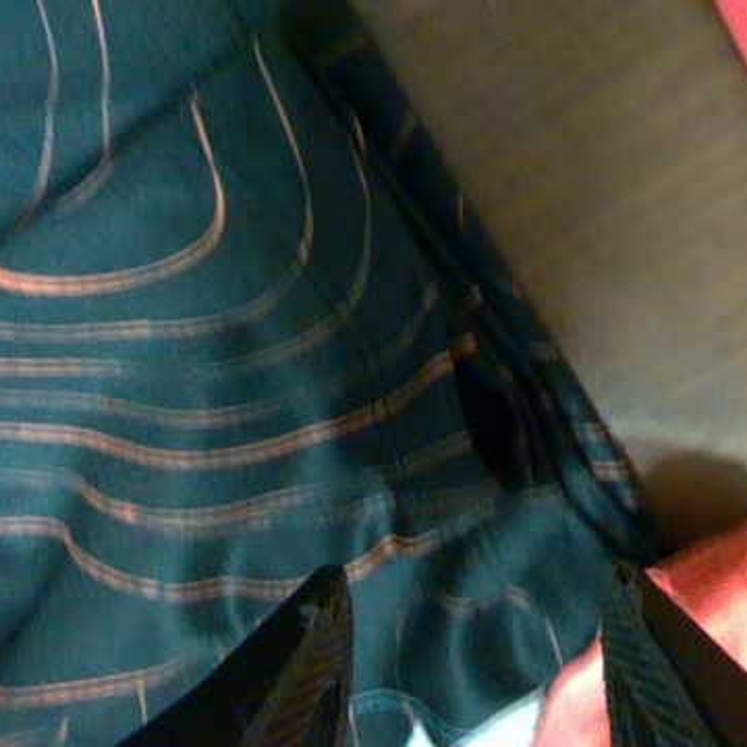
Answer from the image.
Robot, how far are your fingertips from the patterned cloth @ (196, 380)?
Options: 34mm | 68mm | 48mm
68mm
